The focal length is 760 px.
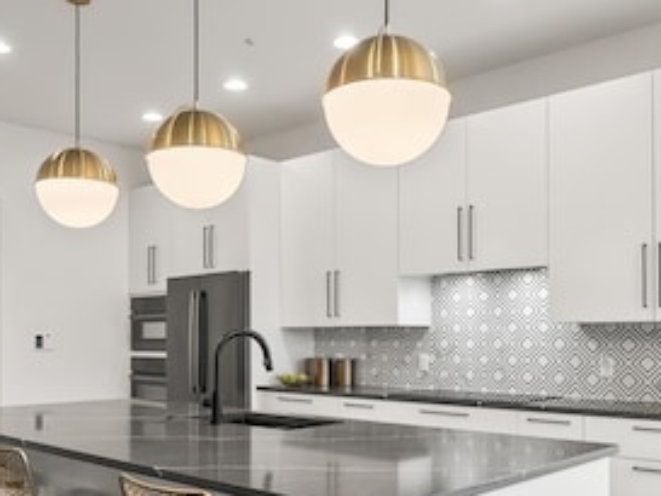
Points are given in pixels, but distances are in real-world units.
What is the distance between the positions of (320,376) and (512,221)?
5.85 feet

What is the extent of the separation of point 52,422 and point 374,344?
9.08 ft

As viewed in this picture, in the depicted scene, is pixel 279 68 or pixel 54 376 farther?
pixel 54 376

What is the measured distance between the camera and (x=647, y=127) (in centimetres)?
388

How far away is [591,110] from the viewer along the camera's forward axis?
408 centimetres

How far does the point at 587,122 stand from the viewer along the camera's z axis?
4.09 m

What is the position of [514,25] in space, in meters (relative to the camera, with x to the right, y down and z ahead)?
(0.98, -1.17, 4.28)

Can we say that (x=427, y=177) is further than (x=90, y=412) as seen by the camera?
Yes

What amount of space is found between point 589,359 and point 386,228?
4.91 ft

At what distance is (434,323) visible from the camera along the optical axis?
505cm

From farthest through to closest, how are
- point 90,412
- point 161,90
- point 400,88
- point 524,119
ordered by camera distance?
point 161,90 > point 524,119 > point 90,412 > point 400,88

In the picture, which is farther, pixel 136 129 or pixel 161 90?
pixel 136 129

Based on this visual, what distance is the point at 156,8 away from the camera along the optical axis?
3991mm

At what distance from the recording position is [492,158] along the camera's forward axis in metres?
4.47

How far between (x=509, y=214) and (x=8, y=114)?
375 centimetres

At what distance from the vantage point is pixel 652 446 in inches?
138

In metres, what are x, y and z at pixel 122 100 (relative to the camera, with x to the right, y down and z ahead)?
(-1.46, -1.01, 5.45)

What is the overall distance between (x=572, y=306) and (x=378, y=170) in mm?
1591

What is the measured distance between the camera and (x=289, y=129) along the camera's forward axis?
20.6 feet

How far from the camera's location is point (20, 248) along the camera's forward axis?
19.3 feet

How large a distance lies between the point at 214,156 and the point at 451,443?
4.54 ft

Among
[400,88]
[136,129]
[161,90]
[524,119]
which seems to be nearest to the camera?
[400,88]

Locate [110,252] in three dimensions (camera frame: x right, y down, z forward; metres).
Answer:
(-1.86, 0.06, 6.42)
